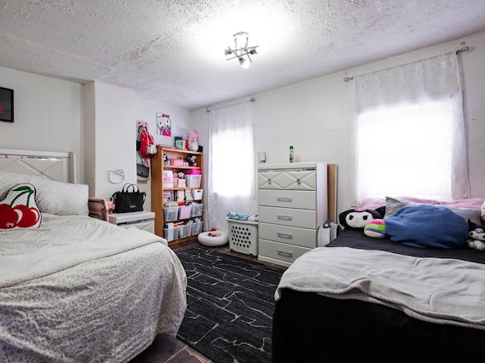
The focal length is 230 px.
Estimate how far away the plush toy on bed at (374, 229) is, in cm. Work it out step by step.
Opposite edges: (363, 228), (385, 228)
Real size: about 17.7 cm
Apparent size = 385 - 363 = 22 px
Distance from the camera = focal length * real size / apparent size = 230 * 17.7 / 22 = 185.0 cm
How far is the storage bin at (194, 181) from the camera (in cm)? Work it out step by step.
Opposite edges: (185, 178), (201, 178)
Real size: about 28.6 cm
Apparent size = 201 - 185 = 16 px
Distance from the camera = focal length * real size / apparent size = 230 * 28.6 / 16 = 411.1 cm
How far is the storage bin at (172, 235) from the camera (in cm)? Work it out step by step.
Opposite edges: (170, 227), (170, 242)
Real size: about 23.1 cm
Apparent size = 242 - 227 = 15 px
Distance from the camera = focal length * real size / apparent size = 230 * 23.1 / 15 = 354.2 cm
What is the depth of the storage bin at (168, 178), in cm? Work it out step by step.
Opposite edges: (167, 169), (168, 188)
Real size: about 29.0 cm
Apparent size = sqrt((168 - 167)^2 + (188 - 169)^2) = 19 px
Distance from the camera = focal length * real size / apparent size = 230 * 29.0 / 19 = 351.1 cm
